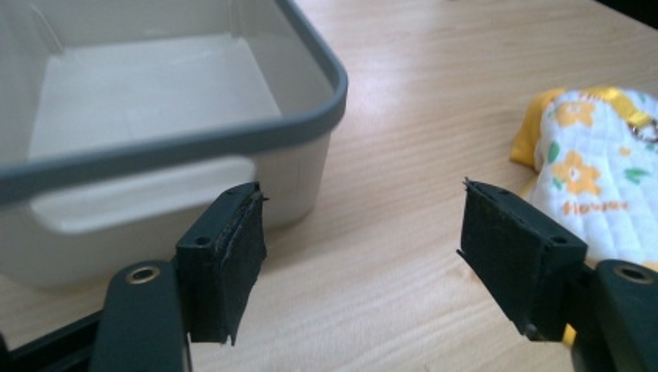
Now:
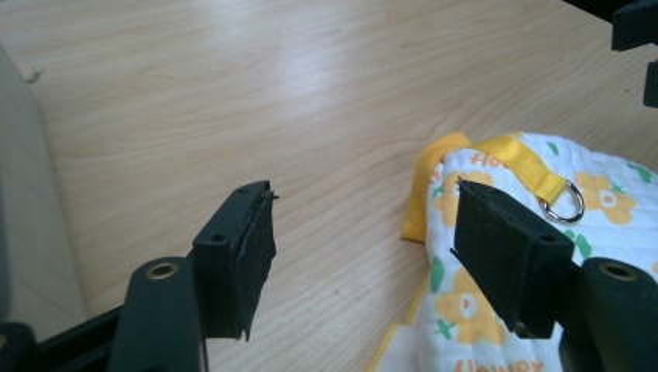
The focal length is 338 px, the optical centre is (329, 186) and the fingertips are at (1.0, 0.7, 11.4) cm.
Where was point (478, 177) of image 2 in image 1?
[584, 105]
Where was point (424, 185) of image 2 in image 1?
[536, 118]
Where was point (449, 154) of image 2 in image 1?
[559, 94]
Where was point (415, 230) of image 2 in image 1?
[521, 154]
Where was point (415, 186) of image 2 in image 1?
[525, 123]
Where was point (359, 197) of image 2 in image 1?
[471, 134]
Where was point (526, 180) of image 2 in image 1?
[620, 111]
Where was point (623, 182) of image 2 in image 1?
out of view
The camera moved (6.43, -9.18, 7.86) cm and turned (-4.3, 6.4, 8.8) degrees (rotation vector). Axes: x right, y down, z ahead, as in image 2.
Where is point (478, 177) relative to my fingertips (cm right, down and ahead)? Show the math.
Same point in image 1: (584, 105)
Lens distortion: small
Without the rotation = (584, 105) rotated by (4.3, -6.4, -8.8) degrees = (518, 51)
Shift in y = 51 - 177 = -126 px
Pixels from centre = 51 - 186 = -135 px
Depth = (focal length * move down - pixels from centre * move ahead) / shift = (338 * (-9.18) - (-135) * 7.86) / (-126) = (-3102.84 - (-1061.1)) / (-126) = -2041.74 / (-126) = 16.2 cm
Right of the camera = (x - centre x) * depth / focal length = (478 - 329) * 16.2 / 338 = 7.1 cm
Down from the camera = (y - centre y) * depth / focal length = (177 - 186) * 16.2 / 338 = -0.4 cm
From the fingertips = (right, down, depth) - fingertips = (7.1, -0.4, 16.2) - (1.0, 0.7, 11.4) = (6.1, -1.1, 4.8) cm
Would closing now pinch that exact spot? no
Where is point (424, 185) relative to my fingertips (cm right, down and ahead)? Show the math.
Same point in image 1: (536, 118)
Lens distortion: small
Without the rotation = (536, 118) rotated by (4.3, -6.4, -8.8) degrees = (477, 69)
Shift in y = 69 - 185 = -116 px
Pixels from centre = 69 - 186 = -117 px
Depth = (focal length * move down - pixels from centre * move ahead) / shift = (338 * (-9.18) - (-117) * 7.86) / (-116) = (-3102.84 - (-919.62)) / (-116) = -2183.22 / (-116) = 18.8 cm
Right of the camera = (x - centre x) * depth / focal length = (424 - 329) * 18.8 / 338 = 5.3 cm
Down from the camera = (y - centre y) * depth / focal length = (185 - 186) * 18.8 / 338 = -0.1 cm
From the fingertips = (right, down, depth) - fingertips = (5.3, -0.1, 18.8) - (1.0, 0.7, 11.4) = (4.3, -0.8, 7.4) cm
Would closing now pinch that exact spot? no
